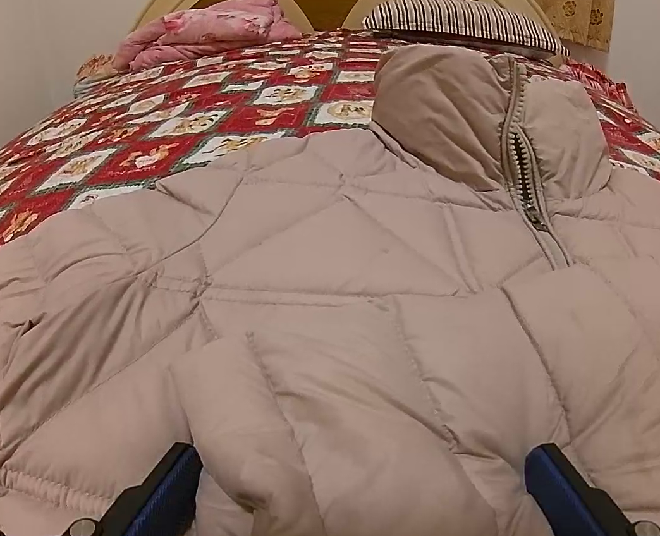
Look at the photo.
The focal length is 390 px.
depth reading for the spot at (x=153, y=236): 17.8 centimeters
d(the spot at (x=618, y=133), the spot at (x=493, y=33)): 73.7 centimeters
sensor-to-spot at (x=416, y=509) distance: 7.6 centimeters
the spot at (x=493, y=33) depth: 95.7 centimeters
which nearer the spot at (x=421, y=303) vs the spot at (x=92, y=485): the spot at (x=92, y=485)
the spot at (x=618, y=133) camera range: 43.5 centimeters
measured depth of the spot at (x=424, y=28): 99.2 centimeters
distance the spot at (x=92, y=485) to the spot at (x=153, y=236): 12.2 centimeters
